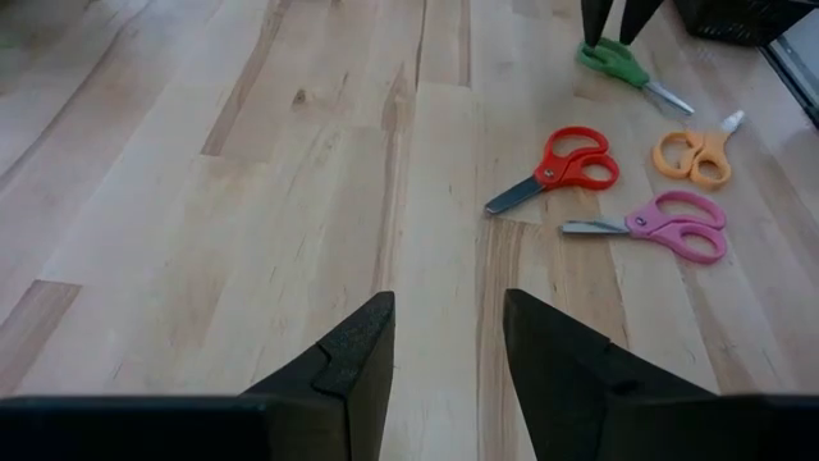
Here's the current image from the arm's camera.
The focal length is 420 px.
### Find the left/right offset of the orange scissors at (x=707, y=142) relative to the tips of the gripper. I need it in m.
Maybe 0.219 meters to the right.

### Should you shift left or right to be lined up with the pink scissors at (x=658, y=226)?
Right, no doubt.

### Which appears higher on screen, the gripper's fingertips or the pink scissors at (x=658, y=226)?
In the 2D image, the pink scissors at (x=658, y=226) appears higher than the gripper's fingertips.

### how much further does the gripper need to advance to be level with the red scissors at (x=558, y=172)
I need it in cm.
Roughly 18.0 centimeters.

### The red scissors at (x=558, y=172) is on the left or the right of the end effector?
Should be right.

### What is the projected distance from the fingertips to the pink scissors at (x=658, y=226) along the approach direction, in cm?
About 15.4 centimeters along the axis.

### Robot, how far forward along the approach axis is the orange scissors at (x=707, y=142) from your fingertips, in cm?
23.0 centimeters.

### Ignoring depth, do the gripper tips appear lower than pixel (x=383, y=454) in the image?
No.

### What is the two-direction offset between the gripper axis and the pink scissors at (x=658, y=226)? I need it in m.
It's 0.147 meters to the right and 0.030 meters down in the gripper's frame.

